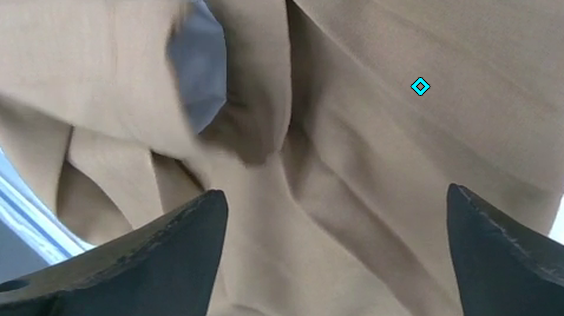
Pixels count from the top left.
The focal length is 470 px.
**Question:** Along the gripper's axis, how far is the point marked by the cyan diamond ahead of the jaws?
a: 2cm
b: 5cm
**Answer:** b

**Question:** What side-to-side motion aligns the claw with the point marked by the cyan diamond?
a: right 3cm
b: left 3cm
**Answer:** a

